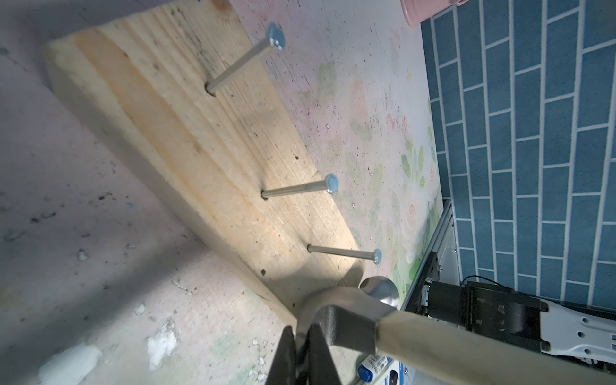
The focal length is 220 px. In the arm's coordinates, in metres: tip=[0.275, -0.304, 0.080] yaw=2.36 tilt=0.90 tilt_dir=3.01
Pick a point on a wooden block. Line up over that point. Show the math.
Wooden block: pixel (208, 149)
Going straight down, the gripper lands at: (227, 289)
Error right in the picture ≈ -0.029 m
Error up in the picture ≈ 0.074 m
Picture right, in the arm's axes = (cos(yaw), sin(yaw)) = (cos(2.36), sin(2.36)) = (-0.710, 0.704)
Picture up, in the arm's axes = (-sin(yaw), cos(yaw)) = (-0.704, -0.710)
Move = error right · picture right + error up · picture up = -0.029 · (-0.710, 0.704) + 0.074 · (-0.704, -0.710) = (-0.032, -0.073) m
Target = tip + move = (0.275, -0.304) + (-0.032, -0.073) = (0.243, -0.377) m
Length of the move = √((-0.032)² + (-0.073)²) = 0.080 m
Lined up before the move (within 0.02 m)? 0.080 ≥ 0.02, so no
